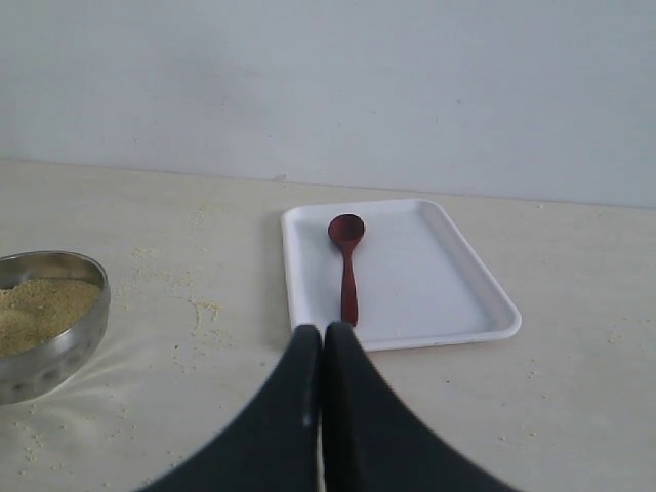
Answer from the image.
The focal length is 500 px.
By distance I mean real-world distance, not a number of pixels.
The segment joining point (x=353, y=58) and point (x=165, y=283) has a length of 341 mm.
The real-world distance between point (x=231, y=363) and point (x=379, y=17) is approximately 415 mm.
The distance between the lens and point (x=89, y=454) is 335 mm.
